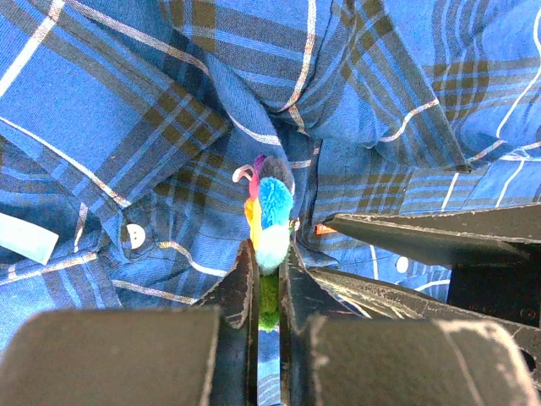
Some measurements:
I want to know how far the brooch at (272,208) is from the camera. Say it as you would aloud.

eleven centimetres

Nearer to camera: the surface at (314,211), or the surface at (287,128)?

the surface at (287,128)

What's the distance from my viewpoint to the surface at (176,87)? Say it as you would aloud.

thirteen centimetres

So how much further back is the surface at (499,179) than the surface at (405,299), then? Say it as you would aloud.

twelve centimetres

